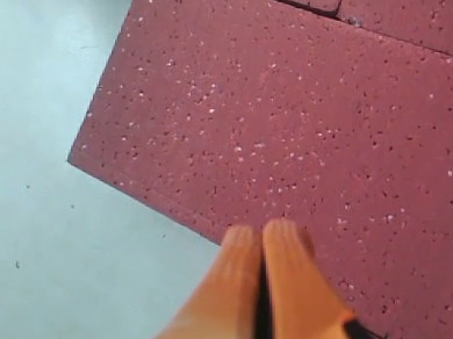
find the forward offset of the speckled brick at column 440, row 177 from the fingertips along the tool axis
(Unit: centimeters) 11.4
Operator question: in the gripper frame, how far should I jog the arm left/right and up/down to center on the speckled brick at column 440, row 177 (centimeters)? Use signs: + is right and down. (7.4, 3.6)
